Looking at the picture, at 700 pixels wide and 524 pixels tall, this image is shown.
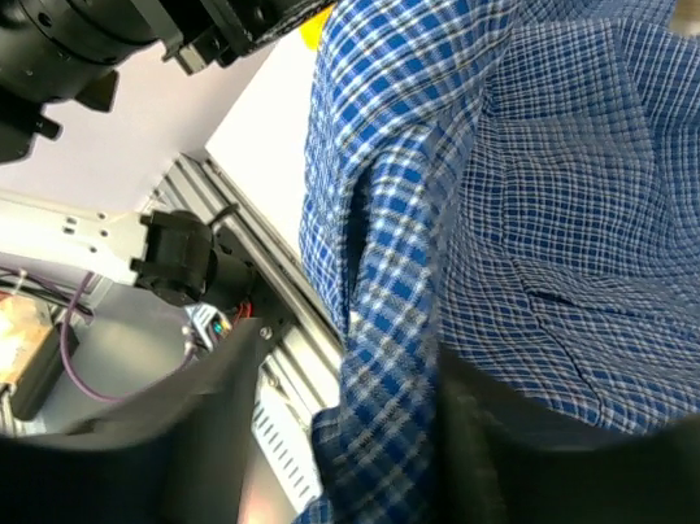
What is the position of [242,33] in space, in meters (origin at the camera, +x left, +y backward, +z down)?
(0.038, -0.175, -0.080)

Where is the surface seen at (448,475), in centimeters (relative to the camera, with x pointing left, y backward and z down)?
(-1.7, -9.0, 3.8)

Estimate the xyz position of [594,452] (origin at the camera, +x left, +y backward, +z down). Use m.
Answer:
(-0.022, -0.045, 0.017)

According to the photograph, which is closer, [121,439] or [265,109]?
[121,439]

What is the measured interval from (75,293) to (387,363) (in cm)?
79.2

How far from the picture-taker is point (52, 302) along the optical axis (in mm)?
809

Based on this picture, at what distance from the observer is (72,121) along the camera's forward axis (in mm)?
691

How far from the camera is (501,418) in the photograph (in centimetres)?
7.6

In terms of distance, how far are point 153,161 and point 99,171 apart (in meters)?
0.082

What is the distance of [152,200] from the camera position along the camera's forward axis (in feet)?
2.693

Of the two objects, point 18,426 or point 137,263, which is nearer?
point 137,263

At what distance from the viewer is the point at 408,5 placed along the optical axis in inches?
4.58

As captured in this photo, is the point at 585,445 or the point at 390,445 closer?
the point at 585,445

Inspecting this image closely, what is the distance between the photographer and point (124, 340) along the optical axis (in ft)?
2.419

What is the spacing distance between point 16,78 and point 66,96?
0.021 m

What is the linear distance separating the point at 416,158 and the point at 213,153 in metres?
0.698

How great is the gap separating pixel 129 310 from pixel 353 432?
2.423 ft

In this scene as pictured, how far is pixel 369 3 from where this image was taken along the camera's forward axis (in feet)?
0.388

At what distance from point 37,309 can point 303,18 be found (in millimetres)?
911

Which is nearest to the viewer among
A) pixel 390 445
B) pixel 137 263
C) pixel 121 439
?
pixel 121 439

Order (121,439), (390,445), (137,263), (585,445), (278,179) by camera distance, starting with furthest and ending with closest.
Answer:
(278,179) → (137,263) → (390,445) → (121,439) → (585,445)

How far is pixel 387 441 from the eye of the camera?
95mm

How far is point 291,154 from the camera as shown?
647 mm
